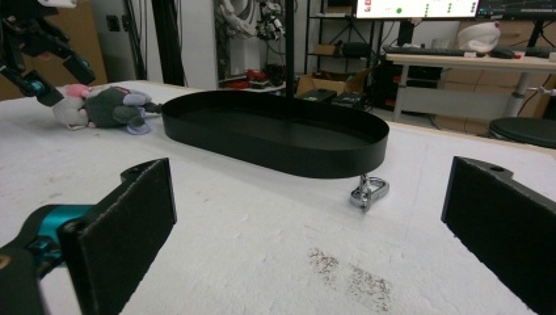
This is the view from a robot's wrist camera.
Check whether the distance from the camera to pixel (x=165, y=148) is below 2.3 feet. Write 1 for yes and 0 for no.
1

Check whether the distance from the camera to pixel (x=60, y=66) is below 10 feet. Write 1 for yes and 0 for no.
1

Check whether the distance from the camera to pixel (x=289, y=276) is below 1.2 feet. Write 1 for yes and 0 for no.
1

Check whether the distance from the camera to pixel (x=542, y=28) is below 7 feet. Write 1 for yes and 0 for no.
1

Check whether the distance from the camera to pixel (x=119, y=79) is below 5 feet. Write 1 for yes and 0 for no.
0

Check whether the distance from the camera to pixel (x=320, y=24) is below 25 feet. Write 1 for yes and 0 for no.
1

